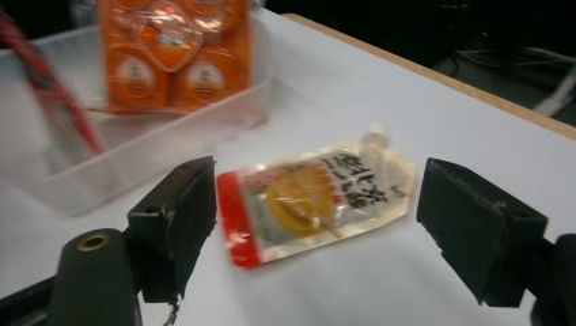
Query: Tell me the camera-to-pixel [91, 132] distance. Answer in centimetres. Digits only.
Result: 21.9
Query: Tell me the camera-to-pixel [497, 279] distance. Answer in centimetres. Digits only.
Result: 6.9
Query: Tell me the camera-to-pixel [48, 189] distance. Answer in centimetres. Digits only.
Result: 20.8
